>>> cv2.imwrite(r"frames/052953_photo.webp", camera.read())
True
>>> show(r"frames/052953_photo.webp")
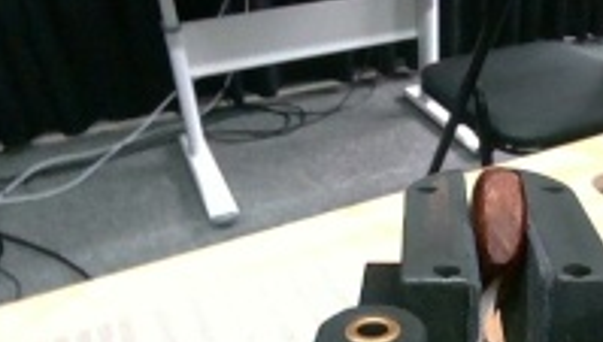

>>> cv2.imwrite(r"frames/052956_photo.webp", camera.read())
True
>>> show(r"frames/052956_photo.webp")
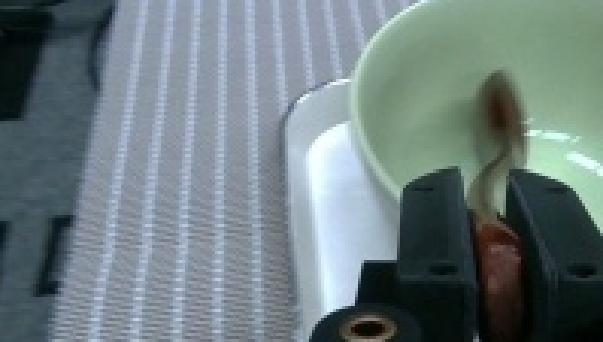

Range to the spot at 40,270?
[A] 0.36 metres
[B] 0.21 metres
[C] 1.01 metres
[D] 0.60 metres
C
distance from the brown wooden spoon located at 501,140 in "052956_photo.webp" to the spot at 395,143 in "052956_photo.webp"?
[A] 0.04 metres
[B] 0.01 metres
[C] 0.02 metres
A
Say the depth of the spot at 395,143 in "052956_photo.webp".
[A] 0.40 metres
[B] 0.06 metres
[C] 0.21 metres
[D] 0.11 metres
C
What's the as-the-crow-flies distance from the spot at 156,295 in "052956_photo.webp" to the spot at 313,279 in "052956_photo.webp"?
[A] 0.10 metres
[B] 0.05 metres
B
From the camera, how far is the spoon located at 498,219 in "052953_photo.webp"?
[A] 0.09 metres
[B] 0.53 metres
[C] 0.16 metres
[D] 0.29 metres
A
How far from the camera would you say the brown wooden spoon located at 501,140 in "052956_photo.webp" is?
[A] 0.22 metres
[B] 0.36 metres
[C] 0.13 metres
A
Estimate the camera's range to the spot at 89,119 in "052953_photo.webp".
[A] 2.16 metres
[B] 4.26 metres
A
